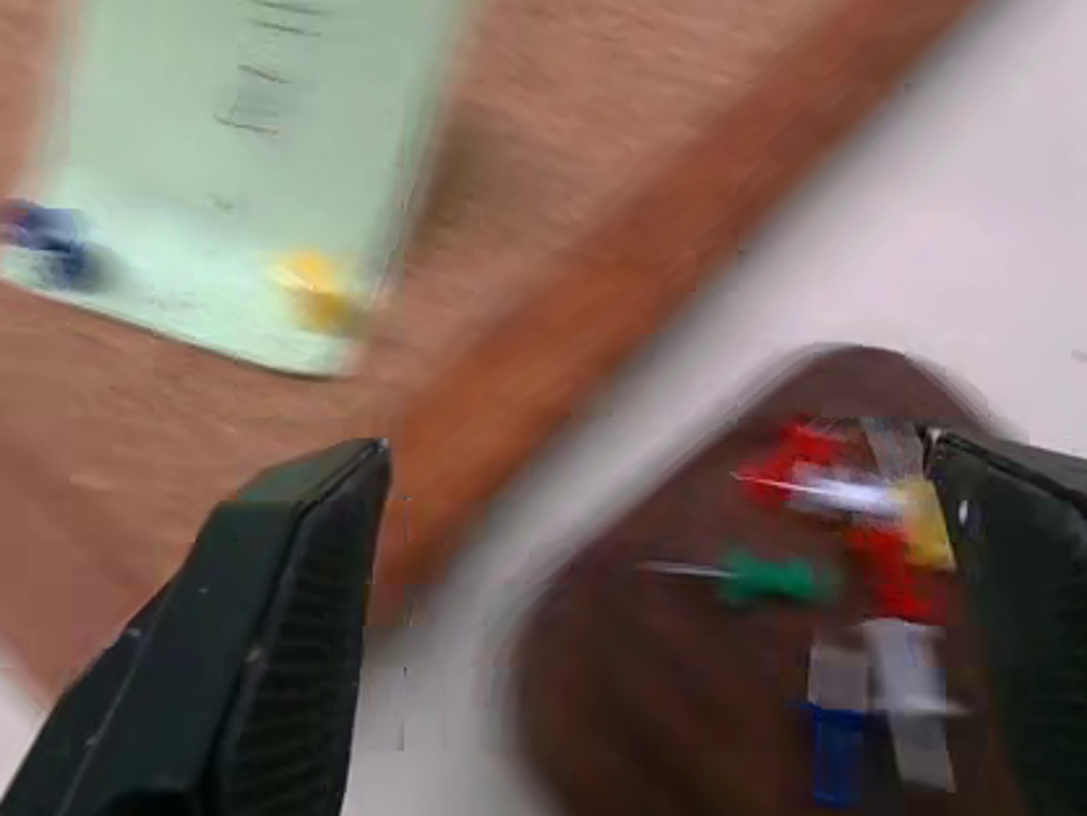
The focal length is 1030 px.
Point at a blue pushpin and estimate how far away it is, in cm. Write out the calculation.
Location: (840, 673)
Endpoints: (839, 647), (839, 806)
Size in pixels = 806 - 647 = 159 px
Actual size: about 2.0 cm
Depth = focal length * actual size / size in pixels = 1030 * 2.0 / 159 = 13.0 cm
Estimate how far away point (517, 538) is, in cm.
14.7
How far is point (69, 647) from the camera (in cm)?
12.3
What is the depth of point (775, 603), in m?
0.142
